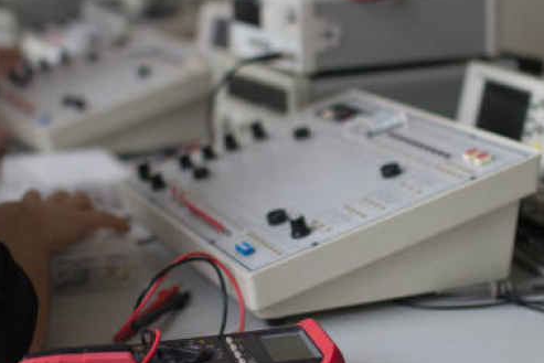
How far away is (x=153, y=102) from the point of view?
6.39 feet

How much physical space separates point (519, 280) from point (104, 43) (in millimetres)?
1444

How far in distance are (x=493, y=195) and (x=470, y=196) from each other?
0.11 ft

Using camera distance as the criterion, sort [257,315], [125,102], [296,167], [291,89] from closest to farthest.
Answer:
[257,315] → [296,167] → [291,89] → [125,102]

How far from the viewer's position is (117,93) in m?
1.97

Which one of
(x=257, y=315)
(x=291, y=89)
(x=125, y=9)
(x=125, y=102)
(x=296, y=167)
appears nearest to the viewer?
(x=257, y=315)

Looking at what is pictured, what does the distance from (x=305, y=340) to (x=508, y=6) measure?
5409 mm

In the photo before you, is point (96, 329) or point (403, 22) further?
point (403, 22)

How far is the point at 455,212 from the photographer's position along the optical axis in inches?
41.2

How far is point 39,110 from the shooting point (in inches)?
77.2

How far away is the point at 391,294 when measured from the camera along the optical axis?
3.55 feet

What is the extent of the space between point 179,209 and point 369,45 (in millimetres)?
505

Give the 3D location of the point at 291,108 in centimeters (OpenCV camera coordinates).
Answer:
(3, -13, 151)

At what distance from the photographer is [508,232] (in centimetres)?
112

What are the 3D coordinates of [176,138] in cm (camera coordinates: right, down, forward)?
(-23, -10, 202)

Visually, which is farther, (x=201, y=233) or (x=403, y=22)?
(x=403, y=22)

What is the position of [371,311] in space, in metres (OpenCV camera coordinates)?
(0.12, 0.16, 1.09)

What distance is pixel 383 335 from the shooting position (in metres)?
1.03

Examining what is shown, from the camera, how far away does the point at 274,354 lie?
34.4 inches

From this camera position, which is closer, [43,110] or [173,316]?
[173,316]

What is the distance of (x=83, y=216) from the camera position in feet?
4.05

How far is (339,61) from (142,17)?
4.04ft

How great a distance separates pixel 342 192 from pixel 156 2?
1659mm
